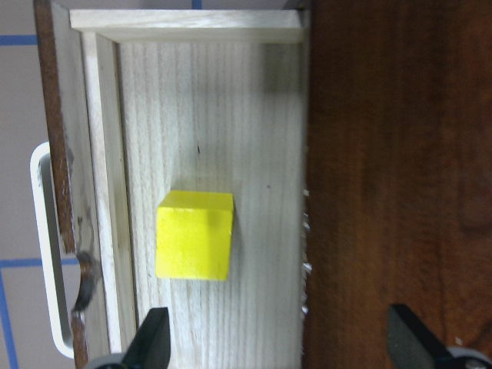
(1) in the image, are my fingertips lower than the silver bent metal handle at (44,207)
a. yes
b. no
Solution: a
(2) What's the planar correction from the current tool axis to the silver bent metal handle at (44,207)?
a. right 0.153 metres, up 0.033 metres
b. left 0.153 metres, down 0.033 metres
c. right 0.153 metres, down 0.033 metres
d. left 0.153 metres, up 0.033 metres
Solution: d
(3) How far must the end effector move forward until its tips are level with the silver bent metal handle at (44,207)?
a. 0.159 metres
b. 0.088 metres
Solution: b
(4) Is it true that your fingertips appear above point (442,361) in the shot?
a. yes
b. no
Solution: a
